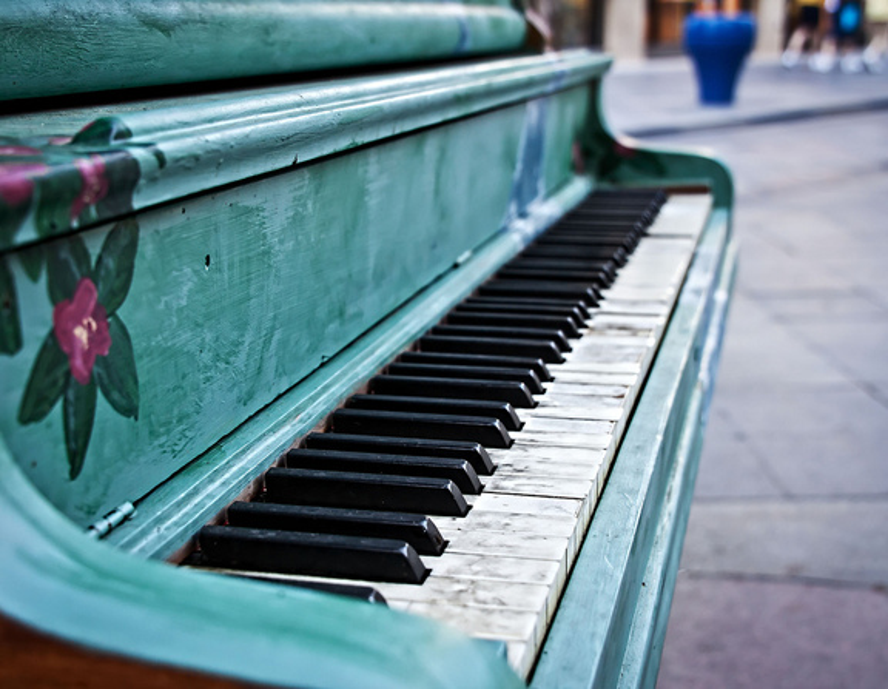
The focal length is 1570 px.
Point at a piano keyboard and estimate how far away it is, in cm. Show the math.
Position in the image: (481, 438)
Edge pixels: (338, 591), (708, 198)
Size in pixels = √((708 - 338)² + (591 - 198)²) = 540 px
True size ≈ 51.9 cm
Depth = focal length · true size / size in pixels = 1570 · 51.9 / 540 = 150.9 cm
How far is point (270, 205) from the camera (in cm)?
147.0
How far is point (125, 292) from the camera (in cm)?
125.4
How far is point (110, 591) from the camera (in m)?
1.042
